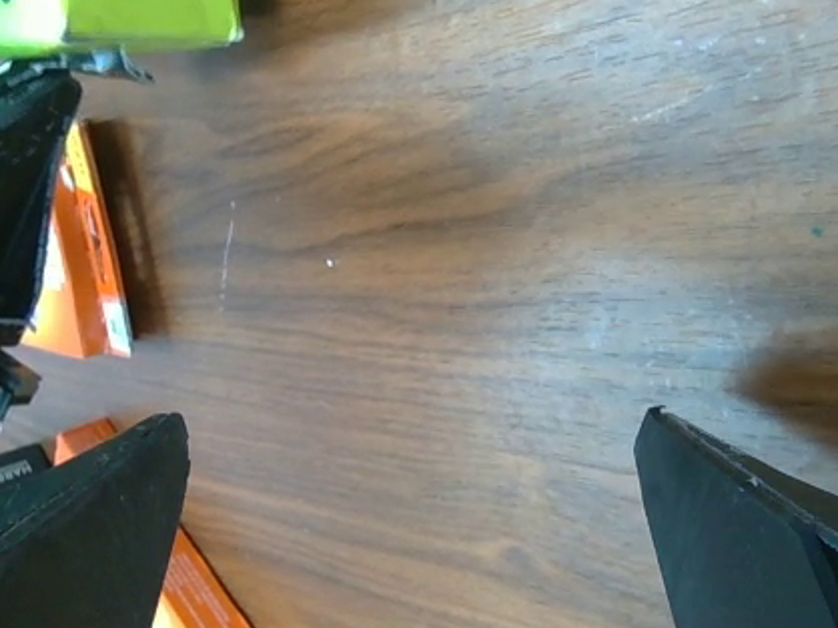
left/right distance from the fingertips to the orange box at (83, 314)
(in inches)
5.5 inches left

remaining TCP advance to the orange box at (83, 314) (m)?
0.138 metres

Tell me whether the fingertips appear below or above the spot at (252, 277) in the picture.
below

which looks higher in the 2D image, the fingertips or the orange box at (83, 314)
the orange box at (83, 314)

